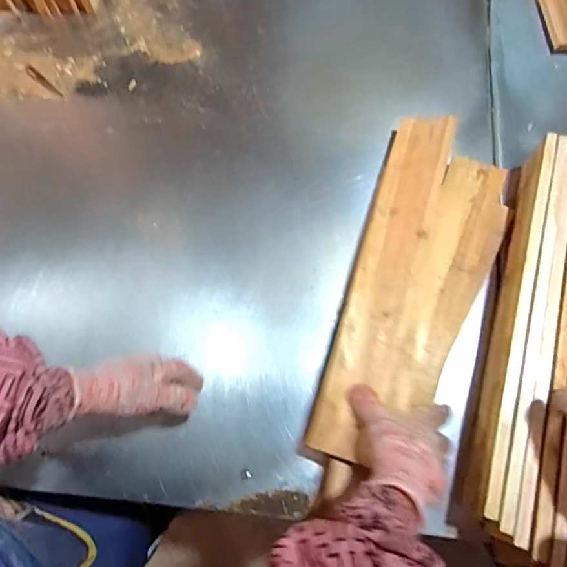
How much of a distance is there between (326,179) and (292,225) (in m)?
0.092

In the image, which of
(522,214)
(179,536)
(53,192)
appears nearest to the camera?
(522,214)

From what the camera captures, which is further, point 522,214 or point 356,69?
point 356,69

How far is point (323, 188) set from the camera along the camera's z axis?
2.231 feet

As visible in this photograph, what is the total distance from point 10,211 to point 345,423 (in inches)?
23.10

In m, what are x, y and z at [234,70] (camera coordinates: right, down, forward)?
(-0.080, -0.347, 0.738)

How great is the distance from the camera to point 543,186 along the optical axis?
1.921ft

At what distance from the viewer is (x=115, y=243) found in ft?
2.230

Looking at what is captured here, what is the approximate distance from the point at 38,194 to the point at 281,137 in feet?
1.257

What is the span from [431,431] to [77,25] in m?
0.820

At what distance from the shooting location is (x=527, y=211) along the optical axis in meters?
0.596

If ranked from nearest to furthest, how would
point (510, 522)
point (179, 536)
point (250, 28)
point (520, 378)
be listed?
point (510, 522) → point (520, 378) → point (250, 28) → point (179, 536)

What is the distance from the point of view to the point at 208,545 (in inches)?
47.13

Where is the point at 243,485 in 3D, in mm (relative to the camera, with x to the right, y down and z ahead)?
(-49, 246, 552)

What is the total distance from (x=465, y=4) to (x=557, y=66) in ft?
0.618

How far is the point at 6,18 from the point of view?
2.470 feet

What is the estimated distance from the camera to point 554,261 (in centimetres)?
56.3

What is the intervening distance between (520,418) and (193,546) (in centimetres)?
101.0

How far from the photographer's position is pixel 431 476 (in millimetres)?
461

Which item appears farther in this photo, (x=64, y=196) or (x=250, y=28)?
(x=250, y=28)

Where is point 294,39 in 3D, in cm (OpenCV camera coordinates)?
(1.8, -41.2, 76.7)

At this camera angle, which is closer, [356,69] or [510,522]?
[510,522]

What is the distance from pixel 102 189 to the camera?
692 mm
